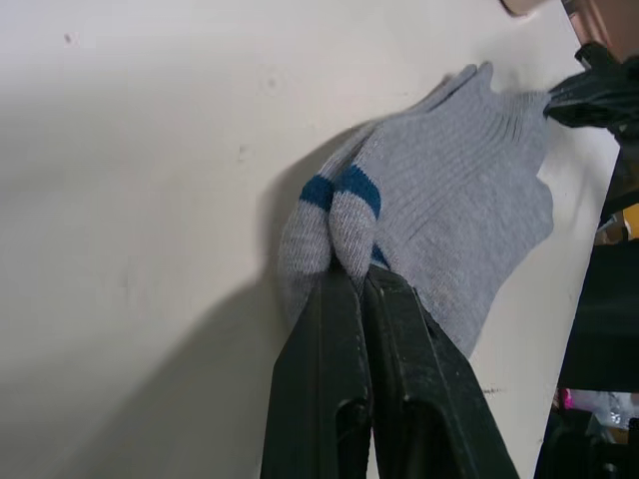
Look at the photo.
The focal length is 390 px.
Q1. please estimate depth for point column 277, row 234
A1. Close to 114 millimetres.

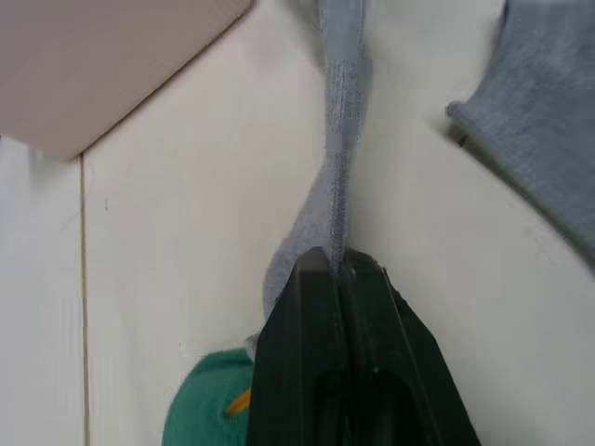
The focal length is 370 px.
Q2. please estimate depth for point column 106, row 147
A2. Close to 329 millimetres.

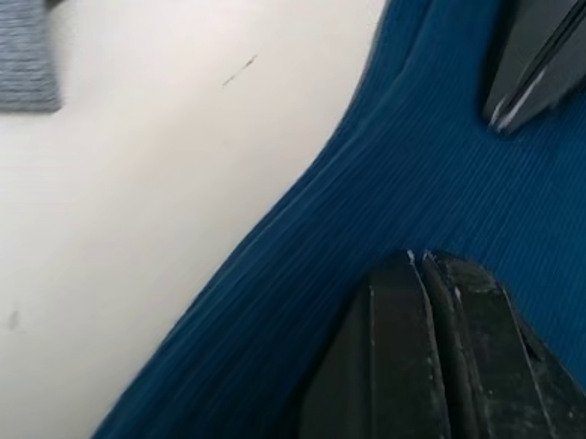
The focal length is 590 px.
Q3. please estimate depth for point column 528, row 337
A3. Close to 68 millimetres.

